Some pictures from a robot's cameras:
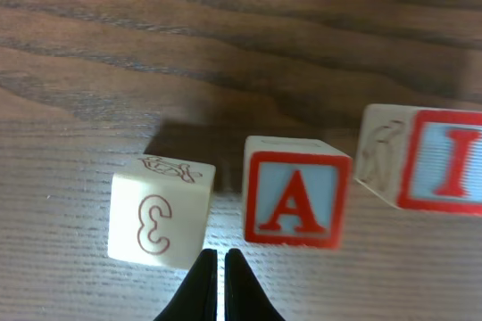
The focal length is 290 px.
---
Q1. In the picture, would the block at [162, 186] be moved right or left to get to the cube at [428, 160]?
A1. Right.

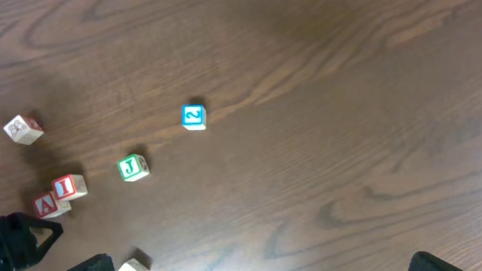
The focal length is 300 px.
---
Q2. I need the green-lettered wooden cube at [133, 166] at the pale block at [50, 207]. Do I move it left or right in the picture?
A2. Left.

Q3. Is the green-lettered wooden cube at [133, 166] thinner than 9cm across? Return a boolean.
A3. True

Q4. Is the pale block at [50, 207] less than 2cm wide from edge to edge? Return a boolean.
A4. False

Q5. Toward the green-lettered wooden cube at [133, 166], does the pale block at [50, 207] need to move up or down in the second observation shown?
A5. Up.

